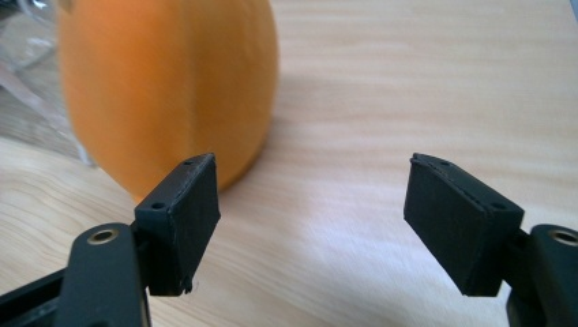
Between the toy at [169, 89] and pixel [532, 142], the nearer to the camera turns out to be the toy at [169, 89].
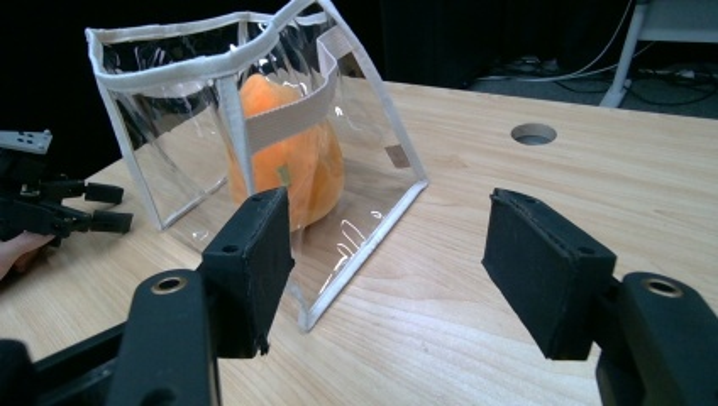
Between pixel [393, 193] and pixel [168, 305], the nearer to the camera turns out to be pixel [168, 305].
